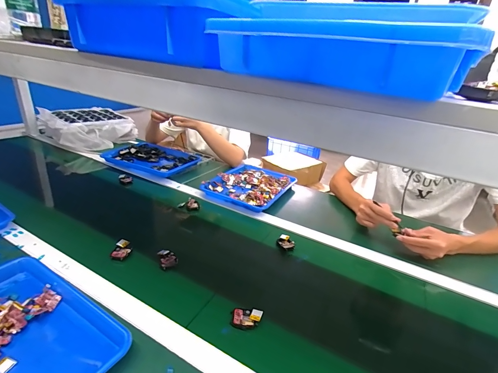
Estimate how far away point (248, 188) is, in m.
0.995
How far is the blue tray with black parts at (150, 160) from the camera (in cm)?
115.8
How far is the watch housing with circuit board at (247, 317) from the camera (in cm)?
50.1
